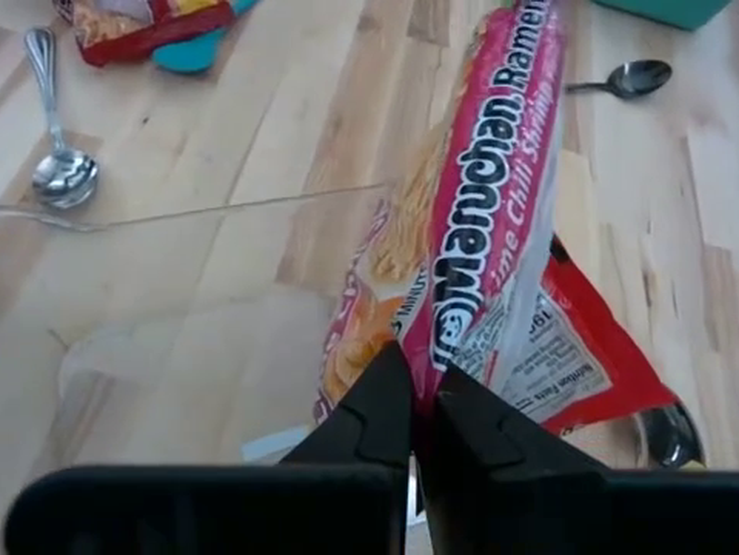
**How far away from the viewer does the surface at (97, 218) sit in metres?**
0.311 m

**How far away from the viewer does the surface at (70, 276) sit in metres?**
0.291 m

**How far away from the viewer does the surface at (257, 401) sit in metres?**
0.276 m

